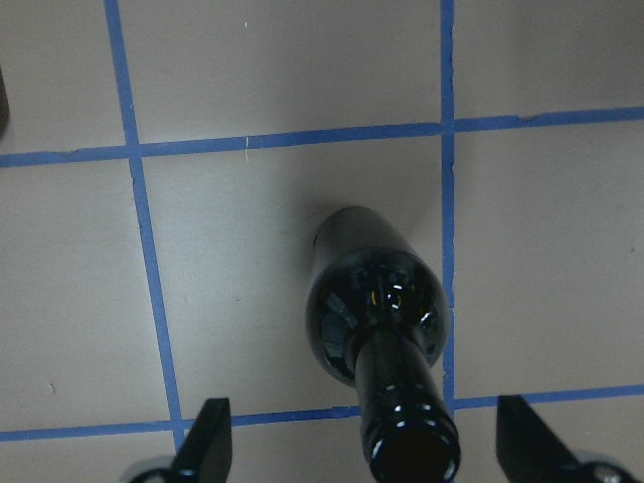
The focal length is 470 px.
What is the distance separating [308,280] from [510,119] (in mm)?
201

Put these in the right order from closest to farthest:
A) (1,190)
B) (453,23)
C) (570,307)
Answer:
(453,23) → (1,190) → (570,307)

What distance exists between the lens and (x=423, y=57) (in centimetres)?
34.2

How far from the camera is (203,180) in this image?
1.185 ft

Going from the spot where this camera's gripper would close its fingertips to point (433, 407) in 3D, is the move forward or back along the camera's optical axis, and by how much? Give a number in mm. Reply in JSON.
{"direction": "back", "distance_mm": 24}

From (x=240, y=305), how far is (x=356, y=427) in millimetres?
152

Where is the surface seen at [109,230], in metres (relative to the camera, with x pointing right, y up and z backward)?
(-0.173, 0.008, -0.370)

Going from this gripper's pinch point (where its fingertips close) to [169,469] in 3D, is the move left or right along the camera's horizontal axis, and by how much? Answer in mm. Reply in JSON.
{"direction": "left", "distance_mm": 49}

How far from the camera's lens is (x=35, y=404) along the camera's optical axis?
1.328 ft

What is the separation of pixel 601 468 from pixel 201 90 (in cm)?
33.0

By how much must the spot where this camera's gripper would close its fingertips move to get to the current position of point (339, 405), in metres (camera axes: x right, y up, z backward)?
(0.000, -0.086, -0.248)

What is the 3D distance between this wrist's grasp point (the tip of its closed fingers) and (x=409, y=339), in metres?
0.037

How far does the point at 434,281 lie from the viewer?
22.5cm

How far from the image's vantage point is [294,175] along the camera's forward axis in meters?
0.361

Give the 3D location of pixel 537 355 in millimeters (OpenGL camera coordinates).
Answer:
(182, -99, -400)

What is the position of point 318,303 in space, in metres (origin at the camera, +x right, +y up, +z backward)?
(-0.004, -0.030, -0.224)

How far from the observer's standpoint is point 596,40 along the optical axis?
0.341 meters

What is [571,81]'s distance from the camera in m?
0.347

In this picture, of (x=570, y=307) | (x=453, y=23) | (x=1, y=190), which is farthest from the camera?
(x=570, y=307)

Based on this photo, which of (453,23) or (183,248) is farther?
(183,248)

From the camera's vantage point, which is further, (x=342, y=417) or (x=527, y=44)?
(x=342, y=417)

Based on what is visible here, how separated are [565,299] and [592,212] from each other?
7.5 centimetres

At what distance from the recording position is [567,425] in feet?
1.368

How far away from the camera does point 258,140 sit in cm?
35.5

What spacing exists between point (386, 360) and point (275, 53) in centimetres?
25.8

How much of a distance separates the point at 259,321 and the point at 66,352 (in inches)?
6.54
